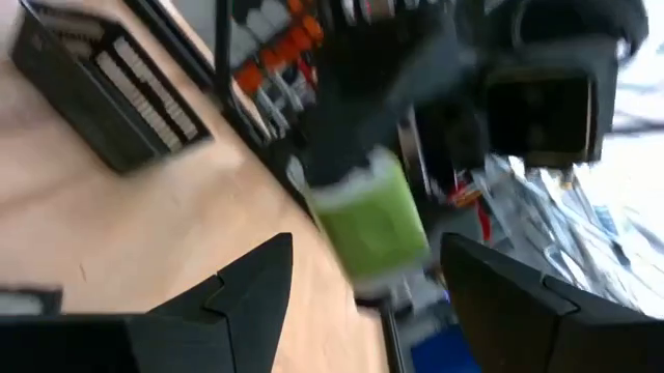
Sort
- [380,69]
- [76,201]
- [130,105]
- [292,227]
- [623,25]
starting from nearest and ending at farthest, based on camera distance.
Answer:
[380,69] < [623,25] < [76,201] < [130,105] < [292,227]

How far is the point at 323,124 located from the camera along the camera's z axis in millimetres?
114

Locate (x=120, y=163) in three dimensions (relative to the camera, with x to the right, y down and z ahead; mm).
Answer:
(-183, -22, 286)

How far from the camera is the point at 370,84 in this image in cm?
12.3

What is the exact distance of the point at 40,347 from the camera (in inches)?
1.38

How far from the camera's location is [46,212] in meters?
0.225

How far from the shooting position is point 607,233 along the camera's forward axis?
10.953 ft

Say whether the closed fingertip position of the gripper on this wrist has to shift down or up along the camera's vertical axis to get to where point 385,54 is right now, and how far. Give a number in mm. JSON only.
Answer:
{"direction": "up", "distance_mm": 71}

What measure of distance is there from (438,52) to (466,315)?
96 millimetres

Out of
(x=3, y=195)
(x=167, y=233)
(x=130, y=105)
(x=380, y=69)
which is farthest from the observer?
(x=130, y=105)

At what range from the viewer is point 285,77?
7.419 ft

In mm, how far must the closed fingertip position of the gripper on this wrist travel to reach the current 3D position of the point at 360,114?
44

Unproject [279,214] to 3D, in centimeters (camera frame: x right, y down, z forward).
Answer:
(-8.6, 4.2, 53.3)

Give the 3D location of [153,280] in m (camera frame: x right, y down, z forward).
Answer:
(-0.145, 0.073, 0.266)

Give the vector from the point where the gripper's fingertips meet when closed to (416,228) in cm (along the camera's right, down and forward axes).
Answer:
(1.6, -0.6, -0.2)

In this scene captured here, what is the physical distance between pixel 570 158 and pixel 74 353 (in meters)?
0.187

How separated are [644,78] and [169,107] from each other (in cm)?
300.2

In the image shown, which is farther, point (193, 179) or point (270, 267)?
point (193, 179)

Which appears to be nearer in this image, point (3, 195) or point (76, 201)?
point (3, 195)

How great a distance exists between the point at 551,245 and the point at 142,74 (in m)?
5.098

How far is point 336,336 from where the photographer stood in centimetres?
46.3

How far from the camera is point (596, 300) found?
61 millimetres

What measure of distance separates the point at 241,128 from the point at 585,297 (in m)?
0.559

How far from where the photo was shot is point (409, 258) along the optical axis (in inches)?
4.10

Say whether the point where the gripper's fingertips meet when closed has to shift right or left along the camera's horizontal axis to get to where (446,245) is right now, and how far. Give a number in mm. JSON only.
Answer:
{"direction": "right", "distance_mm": 23}

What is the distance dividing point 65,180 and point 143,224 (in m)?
0.066

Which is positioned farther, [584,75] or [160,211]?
[160,211]
